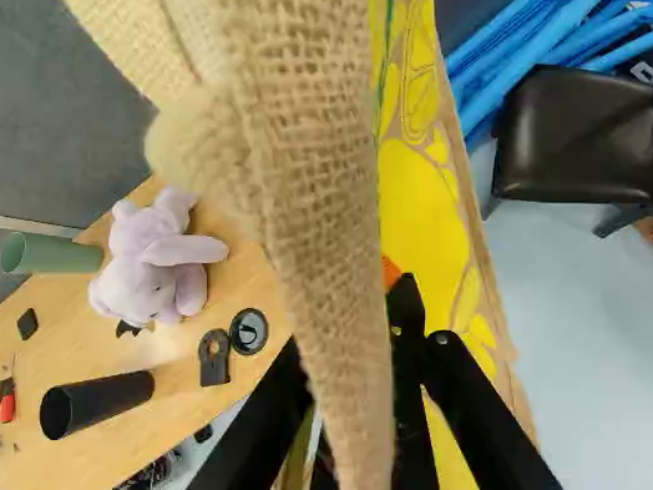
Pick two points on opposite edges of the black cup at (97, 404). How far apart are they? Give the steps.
Actual size: about 7.1 cm
Opposite edges: (88, 381), (104, 419)
Apparent size = sqrt((104 - 88)^2 + (419 - 381)^2) = 41 px
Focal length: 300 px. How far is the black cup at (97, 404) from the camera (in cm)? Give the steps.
Depth = focal length * actual size / apparent size = 300 * 7.1 / 41 = 52.0 cm
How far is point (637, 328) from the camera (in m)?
1.045
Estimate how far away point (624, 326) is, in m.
1.056
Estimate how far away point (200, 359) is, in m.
0.632
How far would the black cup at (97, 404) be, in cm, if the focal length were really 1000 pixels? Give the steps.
Depth = focal length * actual size / apparent size = 1000 * 7.1 / 41 = 173.2 cm
